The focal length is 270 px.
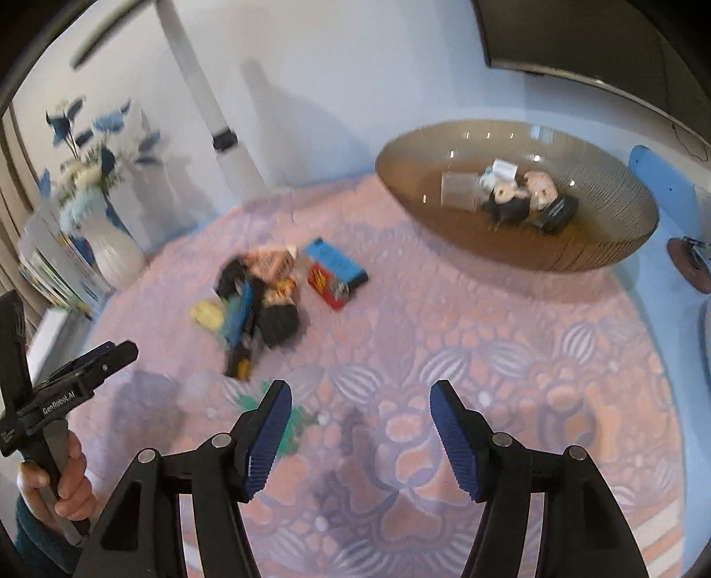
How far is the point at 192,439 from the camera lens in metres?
0.170

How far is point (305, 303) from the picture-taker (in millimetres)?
229

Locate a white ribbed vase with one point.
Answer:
(115, 254)

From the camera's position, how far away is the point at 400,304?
201 millimetres

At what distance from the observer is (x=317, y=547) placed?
0.109m

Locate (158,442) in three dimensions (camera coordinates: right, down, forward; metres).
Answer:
(-0.176, 0.113, 0.173)

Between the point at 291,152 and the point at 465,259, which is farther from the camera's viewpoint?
the point at 291,152

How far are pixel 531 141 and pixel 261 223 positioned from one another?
359 mm

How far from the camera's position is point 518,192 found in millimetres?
200

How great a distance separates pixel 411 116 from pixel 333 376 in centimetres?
37.7

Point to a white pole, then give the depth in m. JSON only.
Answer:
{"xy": [221, 128], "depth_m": 0.274}

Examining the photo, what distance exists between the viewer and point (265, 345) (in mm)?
211

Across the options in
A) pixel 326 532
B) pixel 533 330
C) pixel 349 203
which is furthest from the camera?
pixel 349 203

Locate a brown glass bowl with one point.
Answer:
(577, 254)

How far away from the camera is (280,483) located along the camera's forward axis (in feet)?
0.458

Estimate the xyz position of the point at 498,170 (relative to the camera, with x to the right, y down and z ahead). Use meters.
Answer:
(0.155, -0.158, 0.244)

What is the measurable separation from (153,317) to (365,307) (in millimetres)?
291

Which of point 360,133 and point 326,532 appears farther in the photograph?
point 360,133

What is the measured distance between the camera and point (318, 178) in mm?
416

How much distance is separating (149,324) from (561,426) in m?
0.431
